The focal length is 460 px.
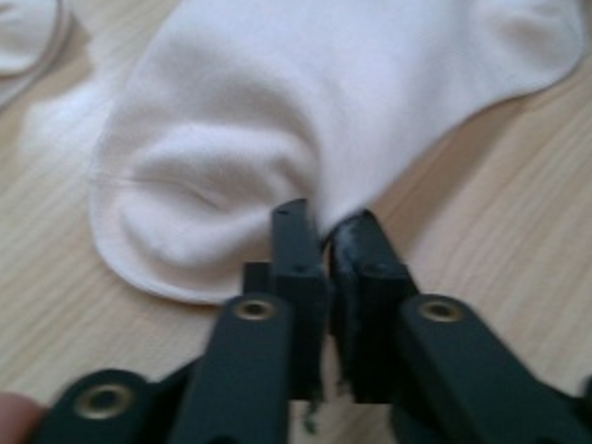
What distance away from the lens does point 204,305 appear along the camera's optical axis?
105 millimetres

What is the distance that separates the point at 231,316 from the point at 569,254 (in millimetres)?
93

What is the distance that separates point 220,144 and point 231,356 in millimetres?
60

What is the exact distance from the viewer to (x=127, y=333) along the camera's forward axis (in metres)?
0.117

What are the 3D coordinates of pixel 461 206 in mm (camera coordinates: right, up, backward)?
(46, 4, -129)

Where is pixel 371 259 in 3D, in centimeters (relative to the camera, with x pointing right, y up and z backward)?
(1.3, -0.7, -8.2)

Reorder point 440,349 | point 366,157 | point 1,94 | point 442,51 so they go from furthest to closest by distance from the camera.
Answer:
point 1,94 > point 442,51 > point 366,157 > point 440,349

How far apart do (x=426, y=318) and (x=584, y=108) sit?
0.366ft

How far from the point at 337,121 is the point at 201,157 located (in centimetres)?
3.3

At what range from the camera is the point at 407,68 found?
0.383 ft

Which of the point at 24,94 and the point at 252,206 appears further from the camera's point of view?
the point at 24,94

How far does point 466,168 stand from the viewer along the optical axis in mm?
136

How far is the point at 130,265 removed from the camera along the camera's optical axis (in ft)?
0.377

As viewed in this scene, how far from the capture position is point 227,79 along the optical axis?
108 mm

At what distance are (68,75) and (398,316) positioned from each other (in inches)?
6.50

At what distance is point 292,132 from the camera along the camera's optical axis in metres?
0.104

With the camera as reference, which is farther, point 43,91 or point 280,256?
point 43,91

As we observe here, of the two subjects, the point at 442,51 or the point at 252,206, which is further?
the point at 442,51

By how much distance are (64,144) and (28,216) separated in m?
0.030

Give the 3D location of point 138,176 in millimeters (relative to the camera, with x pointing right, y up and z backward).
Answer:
(-43, 12, -124)

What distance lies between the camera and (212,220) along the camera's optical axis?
112mm

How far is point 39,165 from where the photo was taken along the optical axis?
0.500 feet

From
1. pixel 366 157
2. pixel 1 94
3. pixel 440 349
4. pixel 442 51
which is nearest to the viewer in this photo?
pixel 440 349
